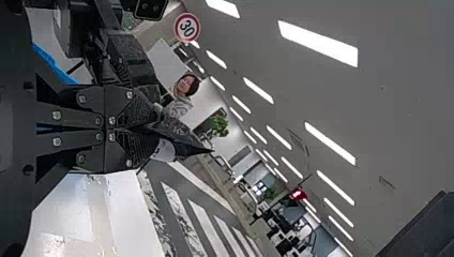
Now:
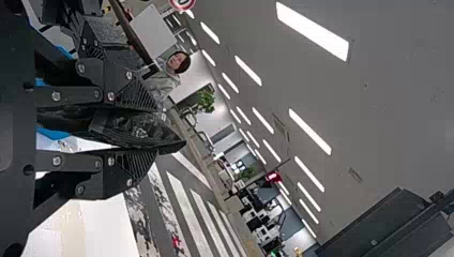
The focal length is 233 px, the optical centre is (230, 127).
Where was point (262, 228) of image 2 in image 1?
[293, 251]
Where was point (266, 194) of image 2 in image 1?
[292, 213]
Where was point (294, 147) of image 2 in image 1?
[315, 161]
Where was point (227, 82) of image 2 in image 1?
[239, 105]
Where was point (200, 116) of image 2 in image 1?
[216, 141]
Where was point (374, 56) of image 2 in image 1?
[385, 58]
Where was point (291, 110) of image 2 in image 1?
[307, 124]
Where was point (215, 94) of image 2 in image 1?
[228, 118]
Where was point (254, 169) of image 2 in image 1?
[276, 189]
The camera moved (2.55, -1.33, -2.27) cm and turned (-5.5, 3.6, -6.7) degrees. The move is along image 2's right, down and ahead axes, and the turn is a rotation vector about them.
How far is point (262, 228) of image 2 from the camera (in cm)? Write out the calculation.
In image 1: (293, 251)
Lens distortion: small
Corrected for the turn = (293, 251) rotated by (5.5, -3.6, 6.7) degrees = (262, 228)
Disparity in x = 262 - 262 = 0 px, too small to triangulate
Depth ≈ 823.3 cm
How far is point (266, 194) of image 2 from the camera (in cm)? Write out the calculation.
In image 1: (292, 213)
Lens distortion: small
Corrected for the turn = (292, 213) rotated by (5.5, -3.6, 6.7) degrees = (266, 193)
Disparity in y = 193 - 194 = -1 px, too small to triangulate
Depth ≈ 804.3 cm
